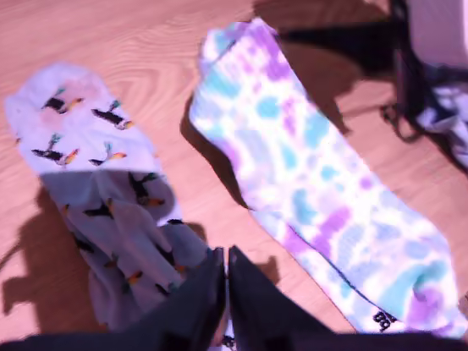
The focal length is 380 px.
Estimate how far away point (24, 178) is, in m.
0.281
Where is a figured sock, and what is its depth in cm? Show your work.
Pixel: (377, 257)
Opposite edges: (202, 49), (434, 331)
Size in pixels = √((434 − 202)² + (331 − 49)²) = 365 px
Physical size ≈ 27.7 cm
Depth = focal length × physical size / size in pixels = 380 × 27.7 / 365 = 28.8 cm
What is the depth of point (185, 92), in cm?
32.6
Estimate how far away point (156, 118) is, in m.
0.314
